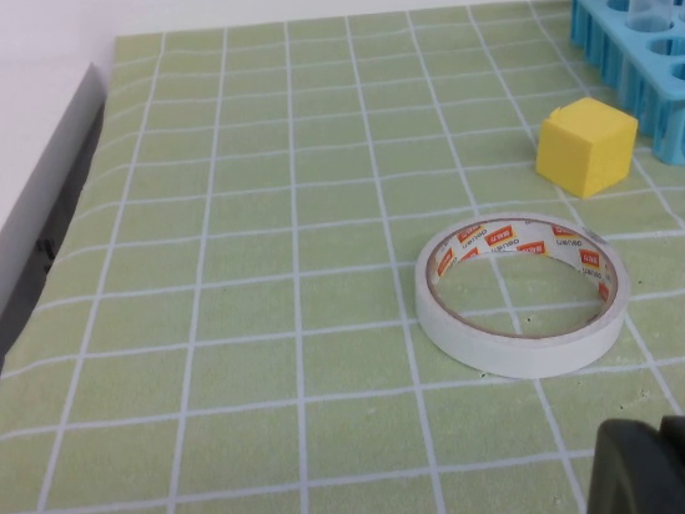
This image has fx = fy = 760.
1. From this vantage point, how far off is the surface at column 205, row 236? Roughly is fine. Say it as you would aloud.
Forty-one centimetres.
2. Is the rack at column 683, row 61 or the surface at column 96, row 342 the nearer one?
The surface at column 96, row 342.
3. Judging from the image, how far is the rack at column 683, row 61 from the surface at column 95, row 227? Roughly is fine. Say it as you would aloud.
Thirty-four centimetres.
4. is the surface at column 468, row 162 nearer to camera compared to the surface at column 241, row 507
(yes/no)
No.
5. Compare the depth of the surface at column 95, row 227 and the surface at column 86, row 14; which is closer to the camera?
The surface at column 95, row 227.
6. Depth to the surface at column 343, row 450, please. Roughly is fine. Say it as you would aloud.
Twenty-nine centimetres.
7. How far is it from the surface at column 343, row 450 over to the surface at column 468, row 162? Roughly is fine. Say it as you would aloud.
Twenty-two centimetres.
